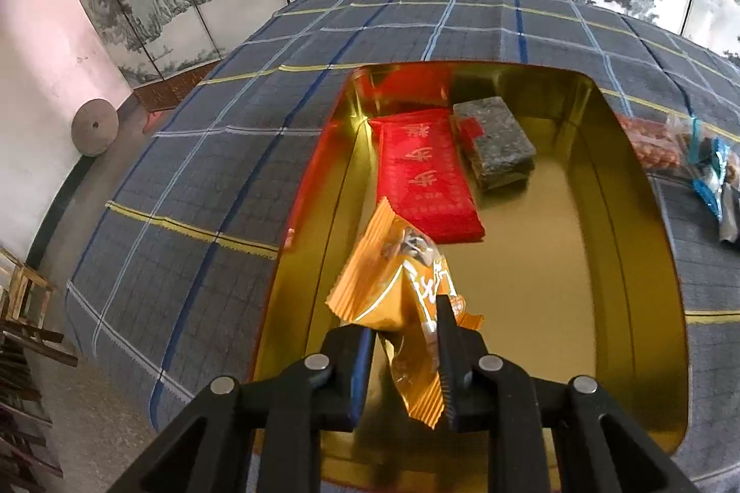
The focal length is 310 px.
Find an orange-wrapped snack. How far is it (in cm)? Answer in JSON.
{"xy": [398, 280], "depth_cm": 10.1}
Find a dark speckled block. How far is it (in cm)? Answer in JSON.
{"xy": [494, 142], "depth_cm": 17.8}
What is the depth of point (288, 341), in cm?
12.7
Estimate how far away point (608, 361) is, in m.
0.126
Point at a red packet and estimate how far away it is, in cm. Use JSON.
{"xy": [428, 178], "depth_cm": 18.5}
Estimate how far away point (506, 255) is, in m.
0.170
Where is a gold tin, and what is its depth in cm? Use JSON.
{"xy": [637, 275], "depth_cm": 13.0}
